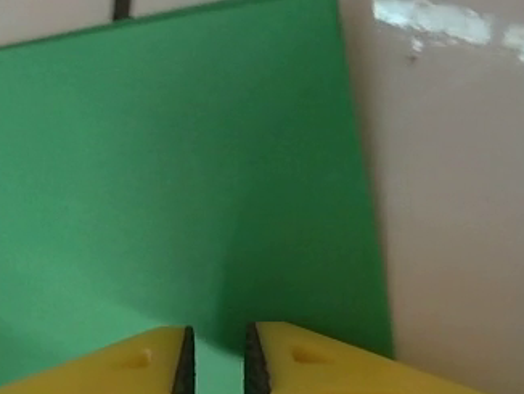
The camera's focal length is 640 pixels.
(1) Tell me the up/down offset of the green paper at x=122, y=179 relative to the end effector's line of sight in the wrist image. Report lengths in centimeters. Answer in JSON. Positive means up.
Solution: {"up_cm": 2.0}
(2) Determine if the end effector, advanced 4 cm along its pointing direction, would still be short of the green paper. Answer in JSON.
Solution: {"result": false}
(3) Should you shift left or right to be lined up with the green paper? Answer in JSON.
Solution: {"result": "left"}
